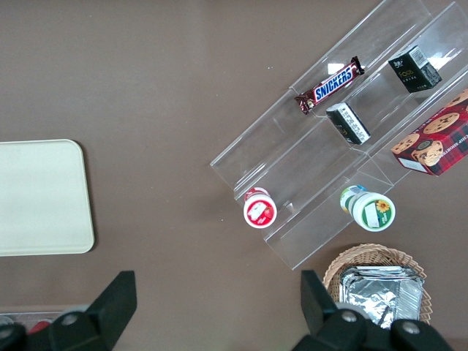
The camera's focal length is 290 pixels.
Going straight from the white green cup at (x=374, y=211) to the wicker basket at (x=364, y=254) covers 31.3cm.
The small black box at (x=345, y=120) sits 43.2cm from the camera.
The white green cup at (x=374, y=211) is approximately 4.6cm in width.
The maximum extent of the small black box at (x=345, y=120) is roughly 7.3cm.
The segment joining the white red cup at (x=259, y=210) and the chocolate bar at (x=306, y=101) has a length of 21.9cm.
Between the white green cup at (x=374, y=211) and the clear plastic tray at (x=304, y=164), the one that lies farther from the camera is the clear plastic tray.
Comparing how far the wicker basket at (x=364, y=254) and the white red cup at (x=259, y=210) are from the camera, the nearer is the white red cup.
